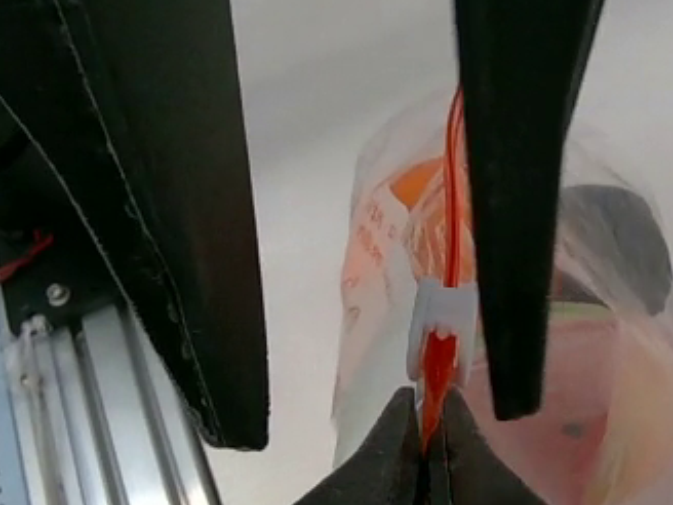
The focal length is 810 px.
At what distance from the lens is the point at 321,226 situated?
0.501 metres

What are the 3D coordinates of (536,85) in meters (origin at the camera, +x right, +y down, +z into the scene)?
(0.019, -0.016, 0.075)

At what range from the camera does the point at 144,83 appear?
0.083m

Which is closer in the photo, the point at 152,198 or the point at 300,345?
the point at 152,198

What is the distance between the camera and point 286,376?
1.468 feet

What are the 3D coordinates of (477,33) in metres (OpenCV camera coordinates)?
(0.013, -0.020, 0.073)

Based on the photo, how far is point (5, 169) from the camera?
50.7 cm

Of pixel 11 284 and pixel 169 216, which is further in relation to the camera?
pixel 11 284

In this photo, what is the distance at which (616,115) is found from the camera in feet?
1.601

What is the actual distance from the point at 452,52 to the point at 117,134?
508 mm

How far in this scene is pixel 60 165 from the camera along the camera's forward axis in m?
0.082

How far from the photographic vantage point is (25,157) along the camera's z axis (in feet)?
1.679

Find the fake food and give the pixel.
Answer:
[612,391]

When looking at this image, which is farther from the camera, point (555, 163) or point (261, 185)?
point (261, 185)

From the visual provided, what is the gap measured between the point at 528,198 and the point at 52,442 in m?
0.437

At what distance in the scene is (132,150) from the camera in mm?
80

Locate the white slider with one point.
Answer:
(442, 321)

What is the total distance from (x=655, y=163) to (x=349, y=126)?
0.655 feet
